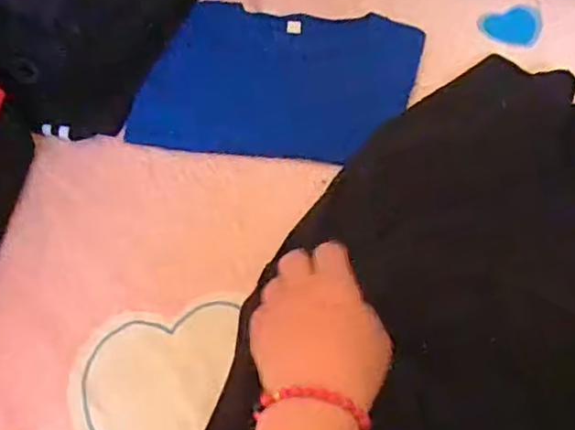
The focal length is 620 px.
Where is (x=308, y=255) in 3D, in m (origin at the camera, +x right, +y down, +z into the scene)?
(0.014, 0.028, 0.434)

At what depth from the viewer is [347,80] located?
2.286 ft

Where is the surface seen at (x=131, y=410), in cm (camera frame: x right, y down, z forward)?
(-11.6, 14.5, 46.4)

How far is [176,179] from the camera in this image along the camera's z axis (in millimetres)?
614

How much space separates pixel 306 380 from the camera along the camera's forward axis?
37.6 centimetres

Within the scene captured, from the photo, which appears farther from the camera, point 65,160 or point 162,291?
point 65,160

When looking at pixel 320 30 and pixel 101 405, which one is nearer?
pixel 101 405

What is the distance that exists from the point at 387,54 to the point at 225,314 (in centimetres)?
36.6

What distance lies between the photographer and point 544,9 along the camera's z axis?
0.741m

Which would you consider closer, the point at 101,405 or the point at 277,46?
the point at 101,405

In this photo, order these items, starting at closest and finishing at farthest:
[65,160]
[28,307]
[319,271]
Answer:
[319,271]
[28,307]
[65,160]

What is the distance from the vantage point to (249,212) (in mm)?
588

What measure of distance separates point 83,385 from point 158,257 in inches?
5.24

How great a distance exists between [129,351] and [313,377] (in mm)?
185

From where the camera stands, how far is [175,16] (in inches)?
29.67

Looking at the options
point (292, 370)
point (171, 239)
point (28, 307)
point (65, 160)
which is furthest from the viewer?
point (65, 160)

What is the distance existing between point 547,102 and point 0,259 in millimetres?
542

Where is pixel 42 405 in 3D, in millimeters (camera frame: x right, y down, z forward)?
(-184, 143, 470)

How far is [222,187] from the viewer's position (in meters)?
0.603

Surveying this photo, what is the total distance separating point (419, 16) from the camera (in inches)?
29.45

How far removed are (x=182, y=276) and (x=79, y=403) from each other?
136 mm

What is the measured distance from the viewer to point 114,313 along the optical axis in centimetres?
52.5
